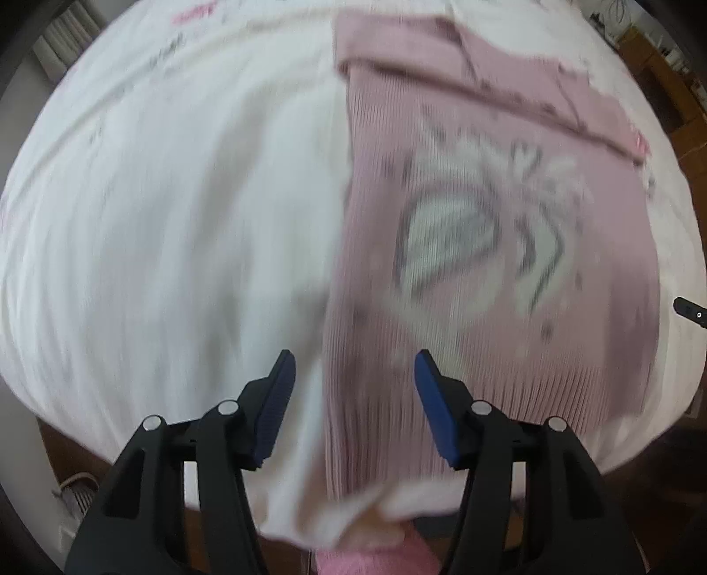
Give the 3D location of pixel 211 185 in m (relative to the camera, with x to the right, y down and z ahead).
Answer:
(-0.107, -0.078, 0.170)

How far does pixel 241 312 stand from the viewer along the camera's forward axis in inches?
6.24

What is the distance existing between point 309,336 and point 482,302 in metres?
0.117

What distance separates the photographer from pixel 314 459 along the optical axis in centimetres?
14.1

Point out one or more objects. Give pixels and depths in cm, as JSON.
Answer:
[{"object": "small pink ribbed sweater", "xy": [486, 274], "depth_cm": 17.6}, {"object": "white bed cover", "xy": [176, 212], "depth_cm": 16.3}]

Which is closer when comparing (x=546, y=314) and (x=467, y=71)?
(x=546, y=314)

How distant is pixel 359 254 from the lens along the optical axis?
16.5 centimetres

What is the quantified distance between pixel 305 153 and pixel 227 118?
8.7 cm

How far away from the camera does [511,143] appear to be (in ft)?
0.670

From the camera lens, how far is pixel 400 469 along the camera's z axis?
0.504 feet

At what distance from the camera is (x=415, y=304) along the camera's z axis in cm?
16.8

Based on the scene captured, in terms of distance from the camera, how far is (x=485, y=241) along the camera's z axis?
0.181m

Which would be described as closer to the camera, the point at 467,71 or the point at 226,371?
the point at 226,371

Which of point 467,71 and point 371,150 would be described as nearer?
point 371,150

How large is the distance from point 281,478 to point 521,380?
179 millimetres

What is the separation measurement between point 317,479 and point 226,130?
0.269m

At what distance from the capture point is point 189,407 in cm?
14.6

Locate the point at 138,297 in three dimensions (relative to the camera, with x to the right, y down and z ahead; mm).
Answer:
(-159, 5, 151)
